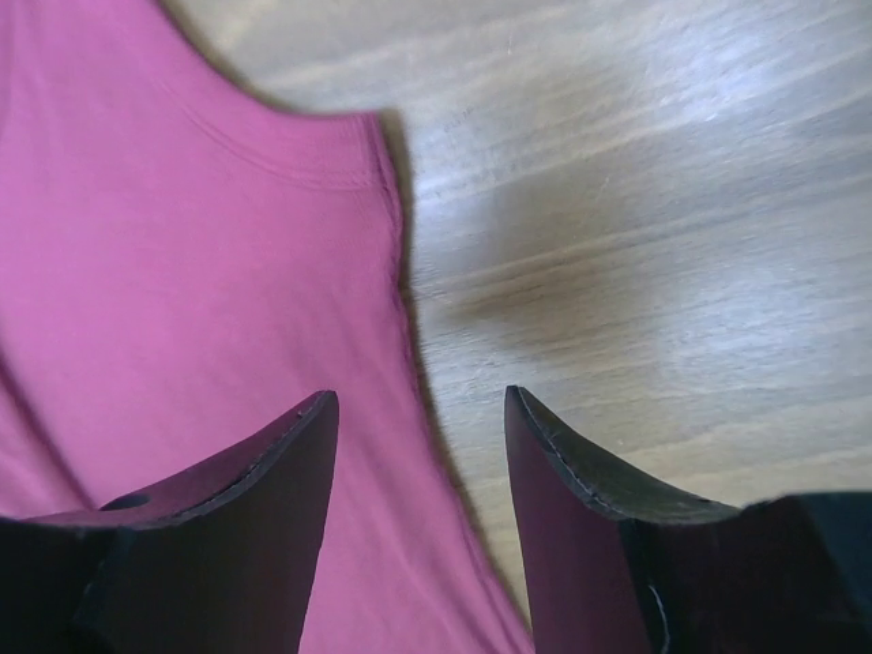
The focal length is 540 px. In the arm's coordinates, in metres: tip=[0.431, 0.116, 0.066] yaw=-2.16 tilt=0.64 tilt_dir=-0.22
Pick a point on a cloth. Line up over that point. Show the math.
Cloth: pixel (200, 241)
Spot straight below the gripper: (451, 357)
Error right in the image ≈ -0.091 m
Error up in the image ≈ 0.038 m
Image right, in the arm's axes = (cos(yaw), sin(yaw)) = (cos(-2.16), sin(-2.16)) = (-0.556, -0.831)
Image up, in the arm's axes = (-sin(yaw), cos(yaw)) = (0.831, -0.556)
Move = error right × image right + error up × image up = -0.091 × (-0.556, -0.831) + 0.038 × (0.831, -0.556) = (0.082, 0.054) m
Goal = tip + move = (0.431, 0.116) + (0.082, 0.054) = (0.513, 0.170) m
Distance to move = √(0.082² + 0.054²) = 0.098 m
Lined up before the move (within 0.02 m)? 0.098 ≥ 0.02, so no
